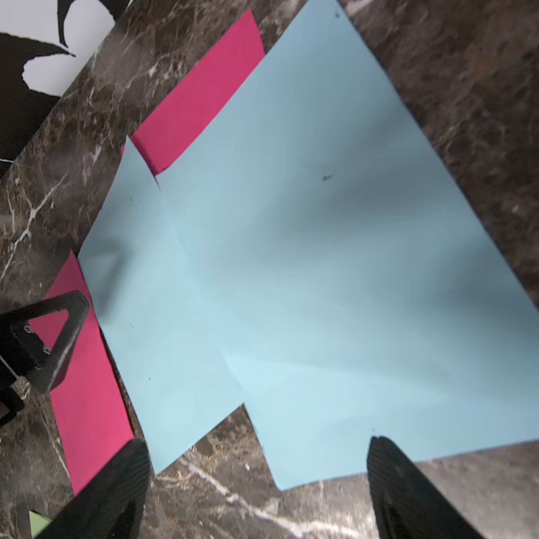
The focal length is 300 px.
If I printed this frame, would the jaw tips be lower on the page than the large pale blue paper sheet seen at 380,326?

yes

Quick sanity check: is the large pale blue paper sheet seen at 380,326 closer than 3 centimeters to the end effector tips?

no

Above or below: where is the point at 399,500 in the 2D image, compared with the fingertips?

below

